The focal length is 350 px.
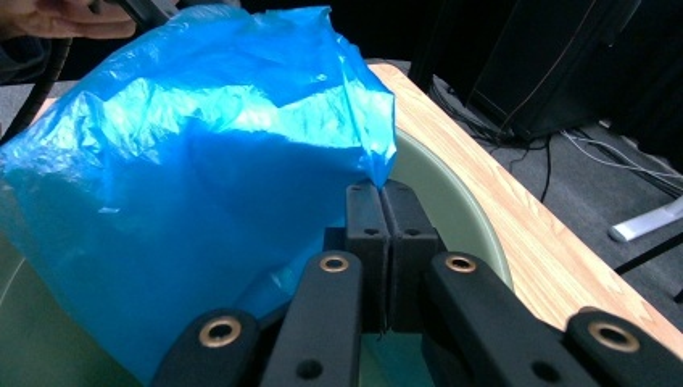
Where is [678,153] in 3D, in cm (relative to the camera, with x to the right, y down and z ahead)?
(159.1, -18.4, 163.9)

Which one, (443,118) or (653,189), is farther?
(653,189)

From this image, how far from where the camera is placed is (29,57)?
0.260m

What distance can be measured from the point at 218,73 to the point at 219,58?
16mm

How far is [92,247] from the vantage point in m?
0.097

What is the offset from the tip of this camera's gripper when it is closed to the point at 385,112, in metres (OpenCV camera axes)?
(0.008, -0.037, 0.017)

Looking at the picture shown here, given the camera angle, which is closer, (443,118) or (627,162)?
(443,118)

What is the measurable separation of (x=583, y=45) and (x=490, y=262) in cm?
145.5

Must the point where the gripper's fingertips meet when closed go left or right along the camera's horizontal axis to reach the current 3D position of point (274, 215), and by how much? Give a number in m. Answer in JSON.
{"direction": "left", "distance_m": 0.031}

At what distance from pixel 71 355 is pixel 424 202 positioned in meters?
0.188

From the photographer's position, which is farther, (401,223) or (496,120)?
(496,120)

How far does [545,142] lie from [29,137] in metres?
1.984

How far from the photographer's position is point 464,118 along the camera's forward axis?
165.4cm

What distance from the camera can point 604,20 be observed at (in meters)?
1.189

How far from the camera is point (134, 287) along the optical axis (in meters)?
0.107

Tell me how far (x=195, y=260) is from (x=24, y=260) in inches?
3.71

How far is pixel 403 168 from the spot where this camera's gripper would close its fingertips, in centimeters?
10.1

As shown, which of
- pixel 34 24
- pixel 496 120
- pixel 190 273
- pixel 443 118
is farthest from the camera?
pixel 496 120

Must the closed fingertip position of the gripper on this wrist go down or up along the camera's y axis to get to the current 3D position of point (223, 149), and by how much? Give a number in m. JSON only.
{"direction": "up", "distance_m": 0.019}

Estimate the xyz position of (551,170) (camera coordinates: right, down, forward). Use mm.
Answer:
(955, -104, 1578)

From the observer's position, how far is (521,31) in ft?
4.340

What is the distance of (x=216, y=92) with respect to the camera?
0.362 feet

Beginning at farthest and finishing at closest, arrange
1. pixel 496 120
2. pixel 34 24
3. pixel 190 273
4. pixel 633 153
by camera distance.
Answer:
pixel 633 153 > pixel 496 120 > pixel 34 24 > pixel 190 273

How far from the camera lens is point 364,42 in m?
1.500

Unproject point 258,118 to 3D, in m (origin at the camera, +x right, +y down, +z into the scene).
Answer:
(-0.025, -0.022, 0.105)

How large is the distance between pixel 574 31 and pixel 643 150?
0.975 m

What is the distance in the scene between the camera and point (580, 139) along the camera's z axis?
5.822ft
